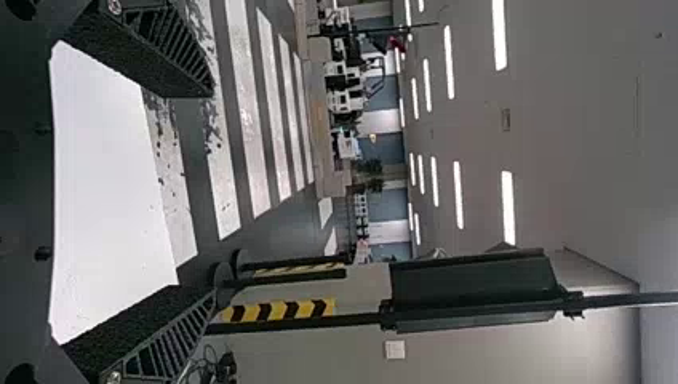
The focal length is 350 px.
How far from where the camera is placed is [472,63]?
4.917 meters

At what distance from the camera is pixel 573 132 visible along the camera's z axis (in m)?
2.653

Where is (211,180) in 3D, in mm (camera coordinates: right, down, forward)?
(-933, -74, 2440)

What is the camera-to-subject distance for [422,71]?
8.750 metres

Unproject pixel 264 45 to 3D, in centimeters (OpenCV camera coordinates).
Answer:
(-93.5, -169.8, 405.4)

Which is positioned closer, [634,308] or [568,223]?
[634,308]

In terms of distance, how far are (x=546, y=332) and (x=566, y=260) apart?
683 millimetres

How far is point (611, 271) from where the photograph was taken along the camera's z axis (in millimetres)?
2320

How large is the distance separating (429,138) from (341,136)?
2243mm

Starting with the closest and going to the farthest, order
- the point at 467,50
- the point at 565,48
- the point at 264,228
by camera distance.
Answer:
1. the point at 565,48
2. the point at 264,228
3. the point at 467,50

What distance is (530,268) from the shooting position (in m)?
1.533

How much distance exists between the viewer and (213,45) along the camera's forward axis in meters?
2.657

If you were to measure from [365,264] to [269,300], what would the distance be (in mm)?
894

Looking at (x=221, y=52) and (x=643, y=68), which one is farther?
(x=221, y=52)

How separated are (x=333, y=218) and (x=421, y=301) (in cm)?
712.0

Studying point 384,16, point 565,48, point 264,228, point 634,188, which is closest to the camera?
point 634,188

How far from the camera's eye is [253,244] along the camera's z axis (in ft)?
10.231

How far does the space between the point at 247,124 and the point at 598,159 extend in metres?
2.838

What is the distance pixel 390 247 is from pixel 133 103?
13.742 meters

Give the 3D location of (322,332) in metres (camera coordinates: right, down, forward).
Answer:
(-0.150, 0.951, 2.327)

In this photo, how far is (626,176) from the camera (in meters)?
2.134

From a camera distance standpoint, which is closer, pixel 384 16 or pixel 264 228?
pixel 264 228

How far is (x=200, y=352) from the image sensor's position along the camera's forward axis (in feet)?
6.869
